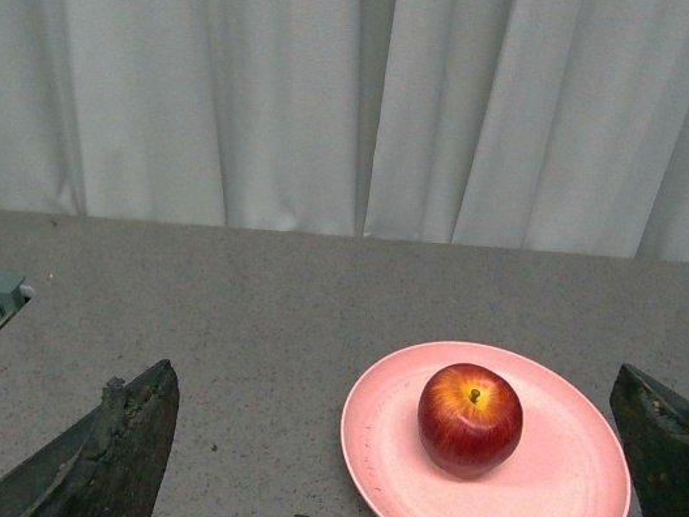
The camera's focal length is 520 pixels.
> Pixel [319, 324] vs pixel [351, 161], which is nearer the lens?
pixel [319, 324]
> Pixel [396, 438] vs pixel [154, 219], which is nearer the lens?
pixel [396, 438]
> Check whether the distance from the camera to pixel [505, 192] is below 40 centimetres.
nope
